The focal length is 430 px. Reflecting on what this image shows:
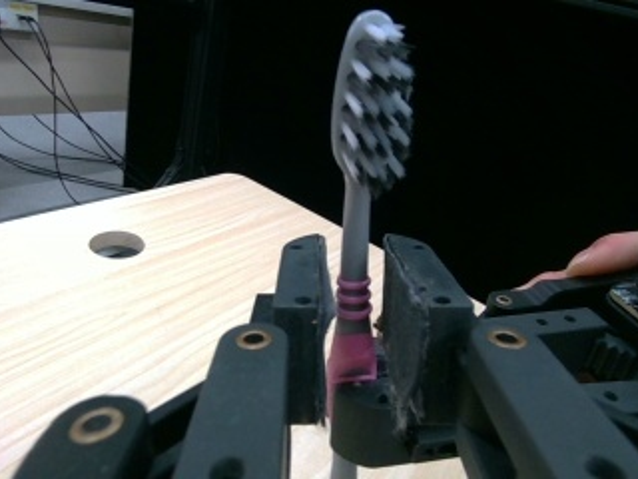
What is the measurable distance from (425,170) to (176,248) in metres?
0.864

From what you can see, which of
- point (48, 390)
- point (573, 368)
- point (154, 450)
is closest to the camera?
point (154, 450)

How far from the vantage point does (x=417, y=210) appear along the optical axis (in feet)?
3.943

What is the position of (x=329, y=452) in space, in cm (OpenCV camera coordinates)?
(0.7, 13.7, 27.7)

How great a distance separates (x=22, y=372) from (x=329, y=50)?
3.615ft

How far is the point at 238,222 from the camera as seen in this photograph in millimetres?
509

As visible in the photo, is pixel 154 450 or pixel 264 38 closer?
pixel 154 450

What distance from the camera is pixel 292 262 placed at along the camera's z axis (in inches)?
3.70

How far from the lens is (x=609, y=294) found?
0.144 m

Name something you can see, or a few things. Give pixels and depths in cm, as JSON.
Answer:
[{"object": "toothbrush", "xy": [373, 98], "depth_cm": 8.4}]

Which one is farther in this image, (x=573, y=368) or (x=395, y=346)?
(x=573, y=368)

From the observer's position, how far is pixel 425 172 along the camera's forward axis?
45.62 inches

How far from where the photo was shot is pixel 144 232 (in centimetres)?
44.4

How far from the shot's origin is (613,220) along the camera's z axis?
0.984 m

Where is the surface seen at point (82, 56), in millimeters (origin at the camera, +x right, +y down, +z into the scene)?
(-811, -627, 1473)

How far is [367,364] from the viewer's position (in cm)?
10.6

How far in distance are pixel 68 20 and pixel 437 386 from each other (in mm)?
1707

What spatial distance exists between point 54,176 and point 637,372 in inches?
79.62
